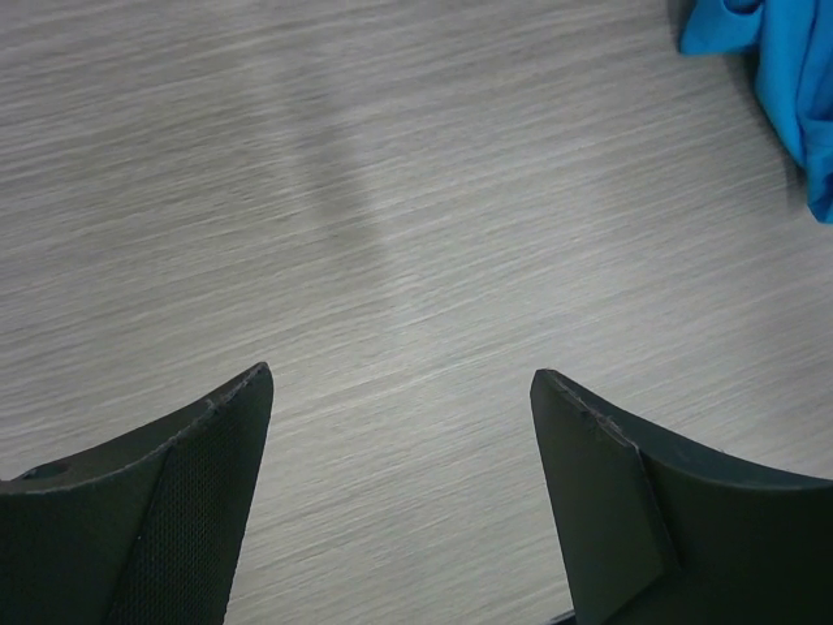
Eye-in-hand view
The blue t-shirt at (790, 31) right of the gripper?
yes
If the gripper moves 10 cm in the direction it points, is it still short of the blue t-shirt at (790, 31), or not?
yes
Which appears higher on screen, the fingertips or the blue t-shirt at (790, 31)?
the blue t-shirt at (790, 31)
